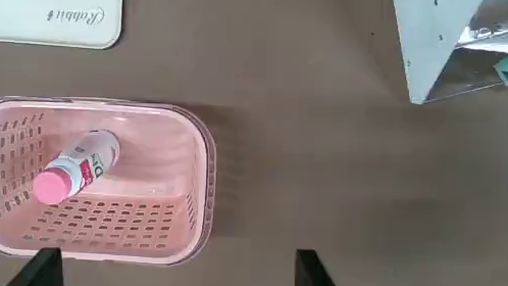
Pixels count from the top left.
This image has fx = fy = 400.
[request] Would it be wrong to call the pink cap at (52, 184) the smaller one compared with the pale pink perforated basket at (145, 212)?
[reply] no
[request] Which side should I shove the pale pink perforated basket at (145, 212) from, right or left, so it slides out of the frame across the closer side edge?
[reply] right
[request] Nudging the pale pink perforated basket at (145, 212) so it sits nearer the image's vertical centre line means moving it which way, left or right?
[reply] right
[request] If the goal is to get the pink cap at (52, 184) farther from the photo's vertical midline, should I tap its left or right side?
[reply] right
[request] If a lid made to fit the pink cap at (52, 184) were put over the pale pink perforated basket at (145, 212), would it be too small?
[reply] yes
